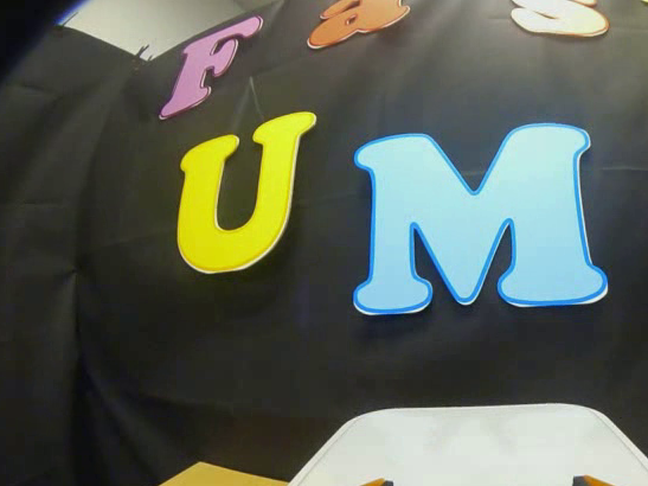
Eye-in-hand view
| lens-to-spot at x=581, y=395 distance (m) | 0.375 |
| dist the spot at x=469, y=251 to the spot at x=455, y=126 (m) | 0.212 |
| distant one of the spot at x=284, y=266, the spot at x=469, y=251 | spot at x=284, y=266 |
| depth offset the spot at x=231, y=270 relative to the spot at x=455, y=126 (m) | 0.128 |
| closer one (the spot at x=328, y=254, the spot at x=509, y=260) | spot at x=509, y=260 |
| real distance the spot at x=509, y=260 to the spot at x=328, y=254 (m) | 0.252 |
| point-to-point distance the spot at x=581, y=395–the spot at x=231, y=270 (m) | 0.576 |
